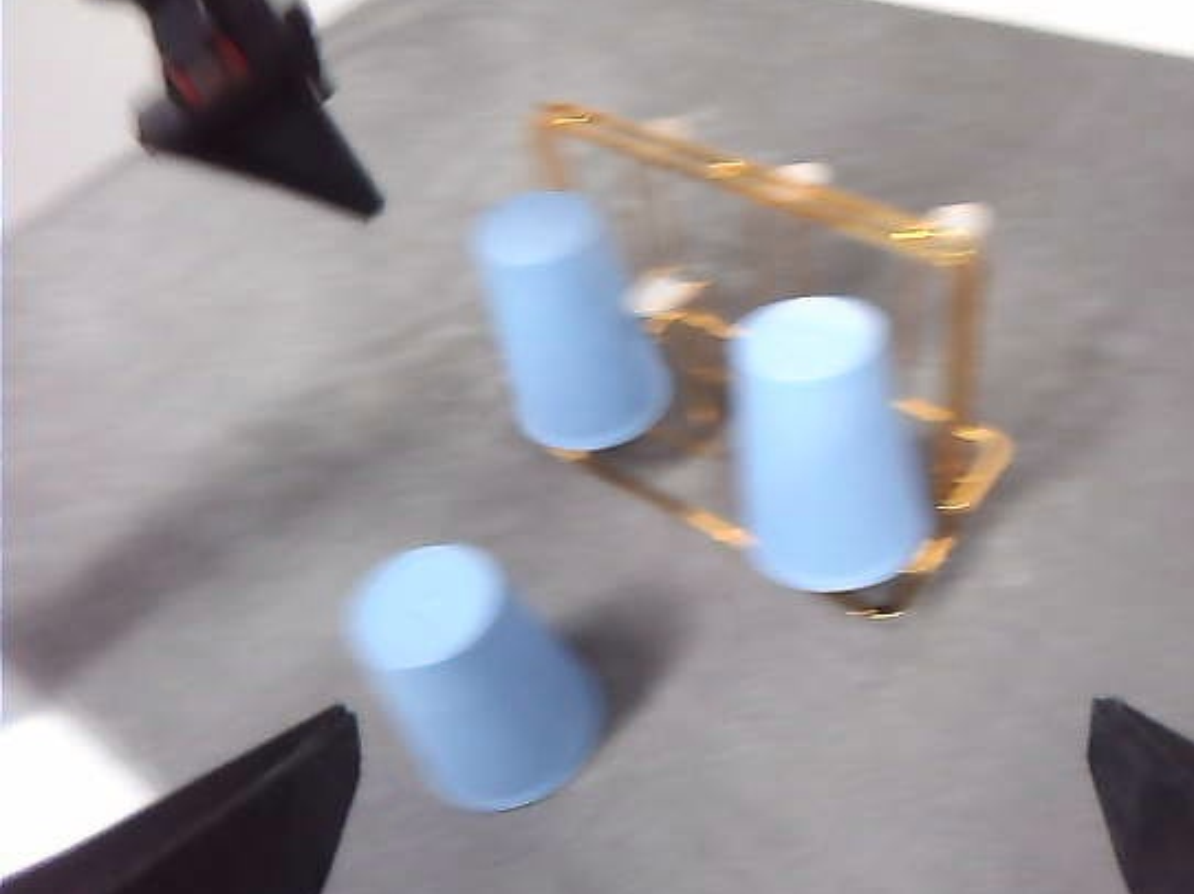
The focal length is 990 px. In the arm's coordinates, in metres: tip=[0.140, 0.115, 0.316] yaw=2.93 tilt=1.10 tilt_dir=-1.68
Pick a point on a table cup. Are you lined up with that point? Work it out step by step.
Table cup: pixel (476, 677)
Where the gripper would land if lowered straight down: below the picture
Gap right in the picture ~ -0.133 m
Gap up in the picture ~ 0.139 m
Picture right, in the arm's axes = (cos(yaw), sin(yaw)) = (cos(2.93), sin(2.93)) = (-0.978, 0.210)
Picture up, in the arm's axes = (-sin(yaw), cos(yaw)) = (-0.210, -0.978)
Move = gap right * picture right + gap up * picture up = -0.133 * (-0.978, 0.210) + 0.139 * (-0.210, -0.978) = (0.101, -0.164) m
Target = tip + move = (0.140, 0.115) + (0.101, -0.164) = (0.241, -0.049) m
Length of the move = sqrt(0.101**2 + (-0.164)**2) = 0.193 m
Lined up (within 0.02 m)? 0.193 >= 0.02, so no
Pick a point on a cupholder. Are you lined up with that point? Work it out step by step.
Cupholder: pixel (948, 247)
Where the gripper would land if lowered straight down: below the picture
Gap right in the picture ~ 0.061 m
Gap up in the picture ~ 0.260 m
Picture right, in the arm's axes = (cos(yaw), sin(yaw)) = (cos(2.93), sin(2.93)) = (-0.978, 0.210)
Picture up, in the arm's axes = (-sin(yaw), cos(yaw)) = (-0.210, -0.978)
Move = gap right * picture right + gap up * picture up = 0.061 * (-0.978, 0.210) + 0.260 * (-0.210, -0.978) = (-0.114, -0.241) m
Target = tip + move = (0.140, 0.115) + (-0.114, -0.241) = (0.026, -0.126) m
Length of the move = sqrt((-0.114)**2 + (-0.241)**2) = 0.267 m
Lined up (within 0.02 m)? 0.267 >= 0.02, so no
